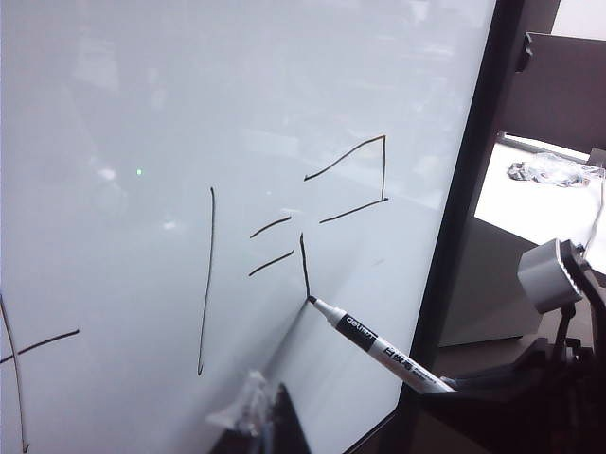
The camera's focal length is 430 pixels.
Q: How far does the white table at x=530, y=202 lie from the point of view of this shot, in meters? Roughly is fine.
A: 1.02 meters, roughly.
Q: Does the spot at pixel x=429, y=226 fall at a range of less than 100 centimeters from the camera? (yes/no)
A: yes
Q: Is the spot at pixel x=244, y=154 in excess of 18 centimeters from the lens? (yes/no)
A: yes
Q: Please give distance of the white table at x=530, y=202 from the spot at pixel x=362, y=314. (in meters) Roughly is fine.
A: Around 0.79 meters, point to point.
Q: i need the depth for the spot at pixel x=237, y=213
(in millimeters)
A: It's 248 millimeters away.
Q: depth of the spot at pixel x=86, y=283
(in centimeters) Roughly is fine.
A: It's roughly 20 centimeters from the lens.
